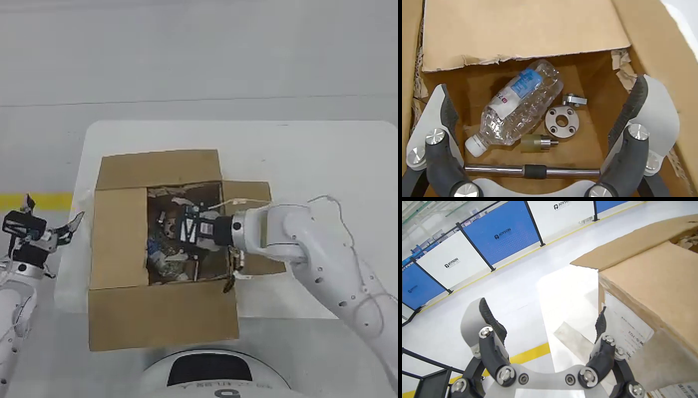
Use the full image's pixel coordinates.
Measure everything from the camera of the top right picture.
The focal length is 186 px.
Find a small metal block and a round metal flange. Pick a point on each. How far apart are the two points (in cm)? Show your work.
Small metal block: pixel (575, 99), depth ≈ 32.5 cm
Round metal flange: pixel (560, 122), depth ≈ 31.8 cm
Difference across the image ≈ 4.6 cm
Depth difference = 32.5 − 31.8 = 0.7 cm
Total distance = √(difference across the image² + depth difference²) = √(4.6² + 0.7²) = 4.7 cm
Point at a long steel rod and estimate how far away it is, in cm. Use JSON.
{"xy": [533, 171], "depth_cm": 27.1}
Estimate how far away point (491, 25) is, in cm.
21.4
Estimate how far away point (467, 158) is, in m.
0.288
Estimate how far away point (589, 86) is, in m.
0.314
